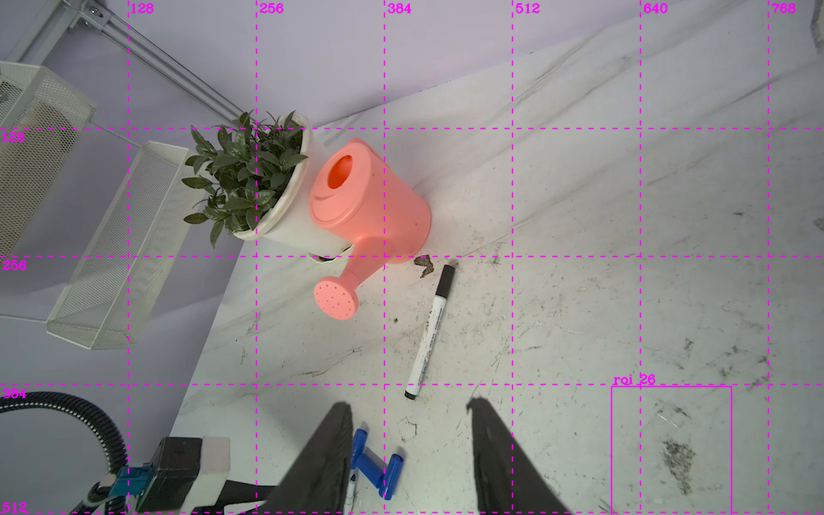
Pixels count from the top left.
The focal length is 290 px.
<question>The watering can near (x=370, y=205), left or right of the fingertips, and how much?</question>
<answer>Left 0.034m.</answer>
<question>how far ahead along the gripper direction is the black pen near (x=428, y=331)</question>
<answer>0.176m.</answer>
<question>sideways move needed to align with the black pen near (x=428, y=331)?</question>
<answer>Right 0.025m.</answer>
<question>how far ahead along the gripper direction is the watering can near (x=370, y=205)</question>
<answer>0.217m.</answer>
